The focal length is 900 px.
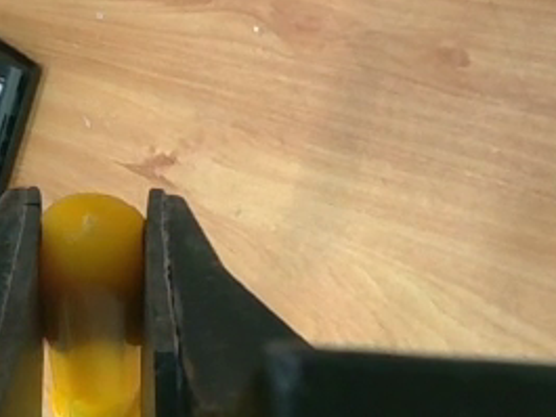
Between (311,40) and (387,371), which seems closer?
(387,371)

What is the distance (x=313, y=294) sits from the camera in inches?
11.23

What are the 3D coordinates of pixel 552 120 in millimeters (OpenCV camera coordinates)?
(66, -23, 240)

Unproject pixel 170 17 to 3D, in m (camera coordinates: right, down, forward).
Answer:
(-0.036, -0.065, 0.301)

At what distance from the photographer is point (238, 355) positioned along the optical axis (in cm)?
8.3

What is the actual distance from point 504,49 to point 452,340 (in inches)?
3.13

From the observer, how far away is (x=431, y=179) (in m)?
0.260

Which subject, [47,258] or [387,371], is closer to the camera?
[387,371]

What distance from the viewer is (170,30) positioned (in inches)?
11.87

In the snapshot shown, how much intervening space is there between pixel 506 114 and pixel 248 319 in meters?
0.169

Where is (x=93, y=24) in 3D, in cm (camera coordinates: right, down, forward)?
(-6.7, -6.8, 32.1)

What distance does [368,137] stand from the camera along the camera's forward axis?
268 mm

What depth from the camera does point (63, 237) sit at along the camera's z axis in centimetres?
12.5

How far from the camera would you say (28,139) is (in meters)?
0.349

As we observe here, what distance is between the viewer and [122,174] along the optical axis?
0.323 metres

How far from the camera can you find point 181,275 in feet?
0.339

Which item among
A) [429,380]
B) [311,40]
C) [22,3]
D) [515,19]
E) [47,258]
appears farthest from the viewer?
[22,3]

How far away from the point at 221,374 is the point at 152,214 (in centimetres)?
5.4

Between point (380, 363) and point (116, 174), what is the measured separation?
11.60 inches

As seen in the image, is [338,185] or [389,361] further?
[338,185]

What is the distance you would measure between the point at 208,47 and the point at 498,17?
3.69 inches

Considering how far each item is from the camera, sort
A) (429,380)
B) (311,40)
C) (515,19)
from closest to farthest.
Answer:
(429,380) < (515,19) < (311,40)
